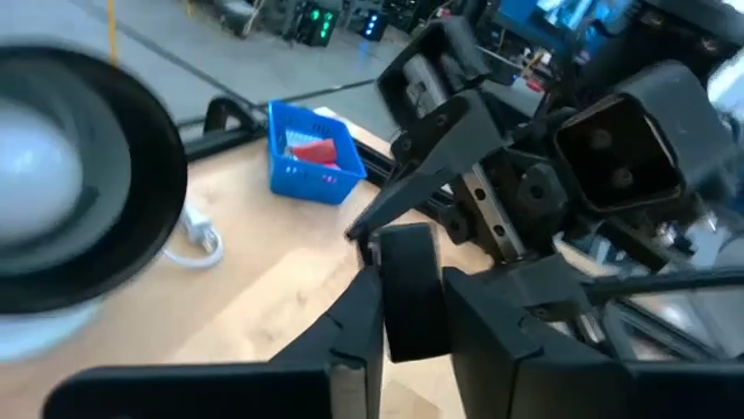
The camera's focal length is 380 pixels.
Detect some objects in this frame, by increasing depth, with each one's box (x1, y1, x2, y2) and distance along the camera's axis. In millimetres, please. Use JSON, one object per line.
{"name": "black round lamp", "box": [0, 42, 187, 362], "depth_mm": 181}
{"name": "blue plastic basket", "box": [269, 101, 366, 205], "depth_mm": 431}
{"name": "red object", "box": [289, 139, 337, 164], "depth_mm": 464}
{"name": "black computer tower", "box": [296, 2, 338, 47], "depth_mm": 4362}

